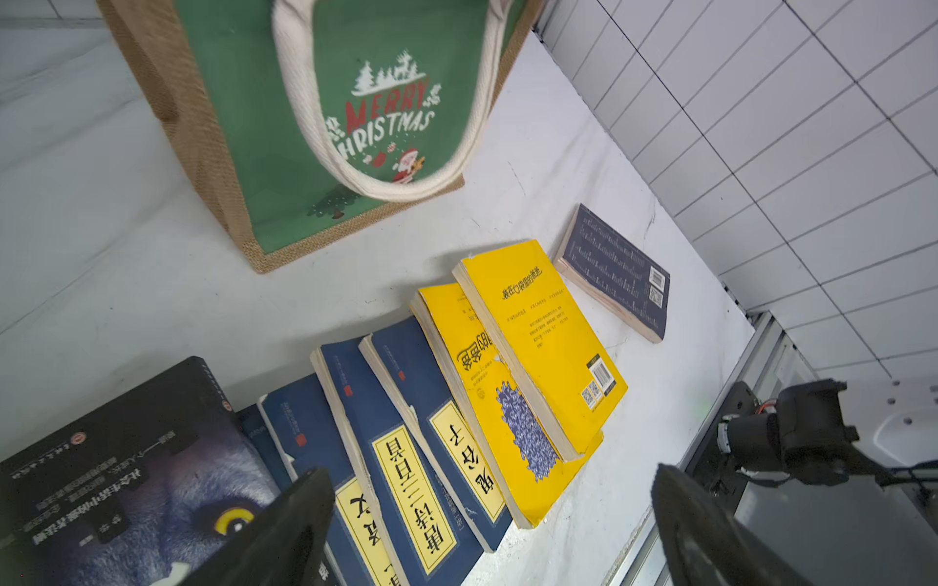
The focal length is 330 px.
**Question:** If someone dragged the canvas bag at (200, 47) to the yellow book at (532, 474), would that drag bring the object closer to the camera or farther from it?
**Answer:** Farther.

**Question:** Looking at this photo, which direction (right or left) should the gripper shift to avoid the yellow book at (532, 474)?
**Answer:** Left.

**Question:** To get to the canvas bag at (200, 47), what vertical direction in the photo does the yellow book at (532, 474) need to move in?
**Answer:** Up.

